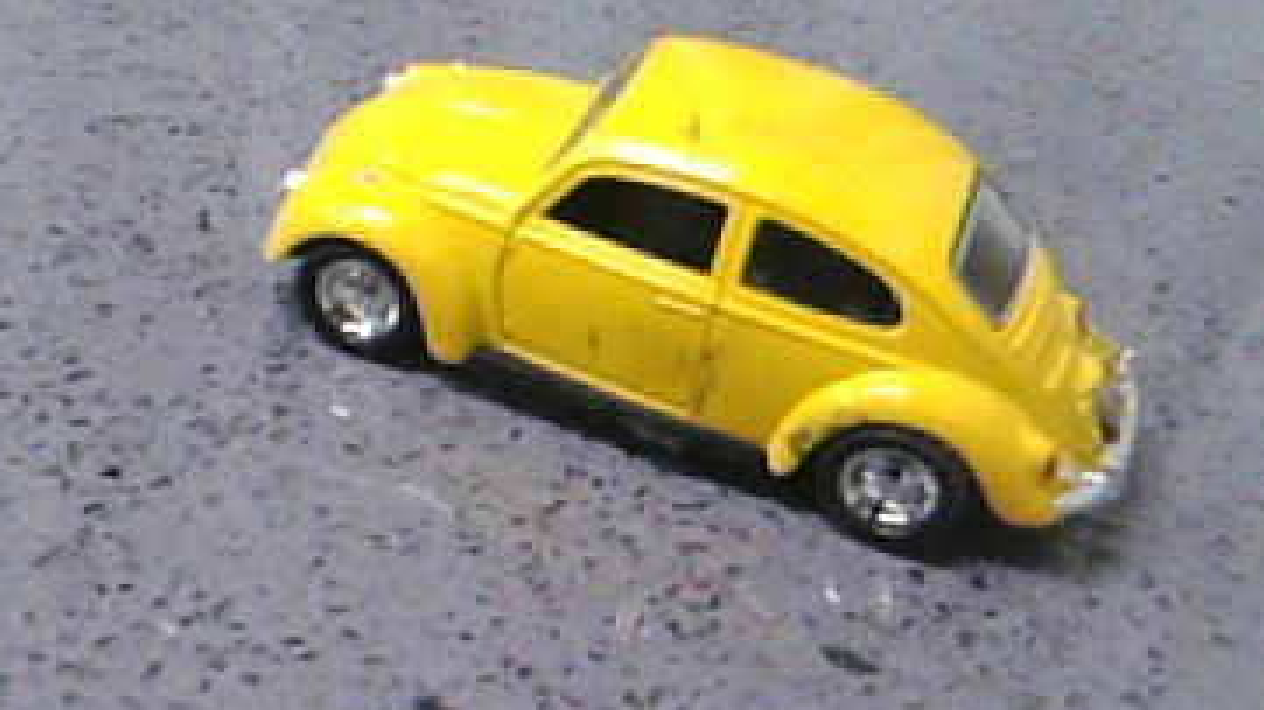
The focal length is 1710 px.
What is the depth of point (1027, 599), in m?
0.202
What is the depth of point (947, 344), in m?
0.192
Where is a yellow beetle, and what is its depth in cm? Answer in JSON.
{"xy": [723, 239], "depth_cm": 19.5}
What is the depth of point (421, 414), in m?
0.213
